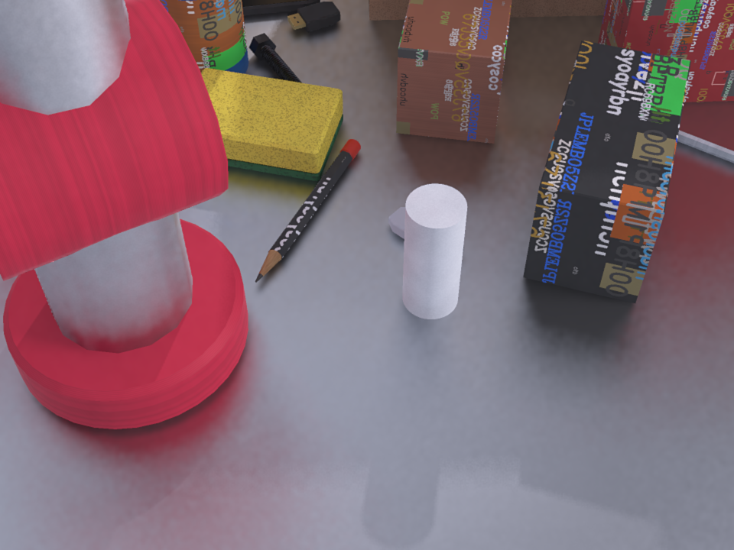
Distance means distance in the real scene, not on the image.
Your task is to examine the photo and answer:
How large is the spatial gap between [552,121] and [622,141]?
0.132m

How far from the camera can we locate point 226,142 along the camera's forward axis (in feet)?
2.139

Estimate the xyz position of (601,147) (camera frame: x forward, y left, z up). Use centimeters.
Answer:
(56.6, -13.0, 7.1)

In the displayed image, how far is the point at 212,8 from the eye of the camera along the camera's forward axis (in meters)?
0.668

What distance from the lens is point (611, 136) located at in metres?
0.572

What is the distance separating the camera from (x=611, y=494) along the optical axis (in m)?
0.517

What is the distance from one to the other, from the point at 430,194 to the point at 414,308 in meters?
0.076

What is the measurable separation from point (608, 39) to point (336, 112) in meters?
0.197

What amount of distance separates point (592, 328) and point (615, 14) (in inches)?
9.13

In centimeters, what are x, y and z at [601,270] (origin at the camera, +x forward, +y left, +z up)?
(58.2, -13.4, 0.2)

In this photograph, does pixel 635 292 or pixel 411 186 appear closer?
pixel 635 292

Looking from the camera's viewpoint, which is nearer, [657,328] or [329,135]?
[657,328]

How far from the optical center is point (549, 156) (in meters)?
0.562

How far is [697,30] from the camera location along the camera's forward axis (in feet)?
2.164

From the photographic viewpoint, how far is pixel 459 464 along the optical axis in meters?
0.528

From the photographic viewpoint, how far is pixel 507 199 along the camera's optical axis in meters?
0.649

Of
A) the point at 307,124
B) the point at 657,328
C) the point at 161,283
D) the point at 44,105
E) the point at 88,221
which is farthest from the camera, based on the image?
the point at 307,124
